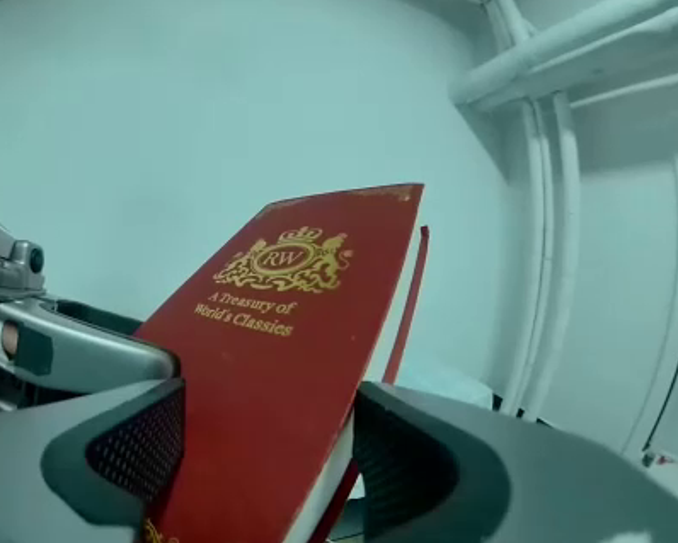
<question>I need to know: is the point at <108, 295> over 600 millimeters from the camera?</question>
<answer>Yes</answer>
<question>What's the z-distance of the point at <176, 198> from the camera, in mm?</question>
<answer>877 millimeters.</answer>
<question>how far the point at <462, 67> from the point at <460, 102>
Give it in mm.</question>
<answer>Best guess: 342 millimeters.</answer>
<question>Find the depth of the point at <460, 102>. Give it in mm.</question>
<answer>1585 millimeters from the camera.</answer>
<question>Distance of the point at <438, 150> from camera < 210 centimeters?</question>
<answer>Yes</answer>
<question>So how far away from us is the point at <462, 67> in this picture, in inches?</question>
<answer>It's about 62.4 inches away.</answer>
